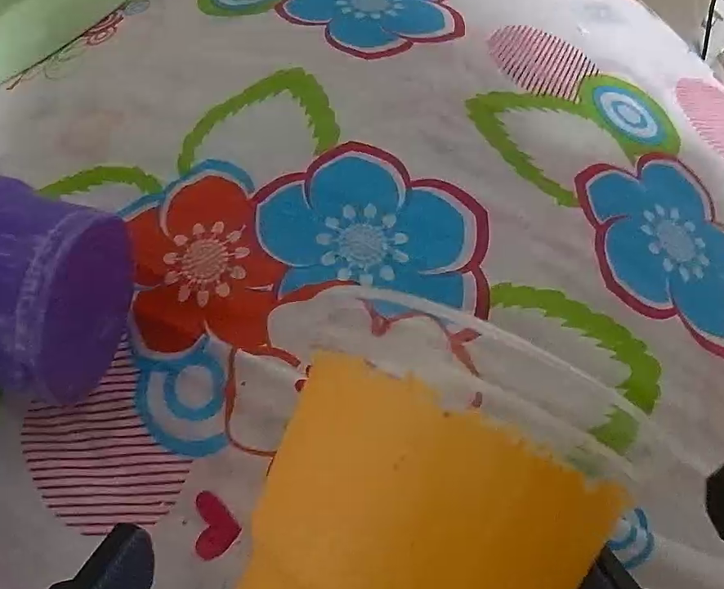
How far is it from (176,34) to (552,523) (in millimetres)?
252

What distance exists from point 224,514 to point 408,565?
0.075m

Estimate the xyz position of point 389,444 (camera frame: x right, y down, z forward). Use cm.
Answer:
(0.4, 2.0, 6.6)

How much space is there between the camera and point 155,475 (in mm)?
124

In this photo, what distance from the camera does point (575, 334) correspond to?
0.142m

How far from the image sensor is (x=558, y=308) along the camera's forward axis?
0.478 feet

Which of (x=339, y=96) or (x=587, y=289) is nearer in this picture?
(x=587, y=289)

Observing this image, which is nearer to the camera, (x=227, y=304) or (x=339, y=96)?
(x=227, y=304)

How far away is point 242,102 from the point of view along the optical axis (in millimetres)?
187

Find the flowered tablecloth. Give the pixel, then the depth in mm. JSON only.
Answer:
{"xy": [390, 87], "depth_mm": 189}

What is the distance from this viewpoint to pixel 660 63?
0.692 ft

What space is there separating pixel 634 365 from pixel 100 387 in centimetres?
16.3

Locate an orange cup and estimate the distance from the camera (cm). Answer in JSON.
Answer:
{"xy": [414, 577], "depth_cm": 6.1}

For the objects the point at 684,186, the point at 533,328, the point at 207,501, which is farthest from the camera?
the point at 684,186

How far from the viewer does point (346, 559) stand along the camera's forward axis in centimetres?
6.4

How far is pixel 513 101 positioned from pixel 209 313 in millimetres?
141

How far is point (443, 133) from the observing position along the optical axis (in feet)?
0.580

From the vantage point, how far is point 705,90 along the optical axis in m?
0.206

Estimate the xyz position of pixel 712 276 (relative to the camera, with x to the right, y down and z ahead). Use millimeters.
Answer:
(129, -13, 153)
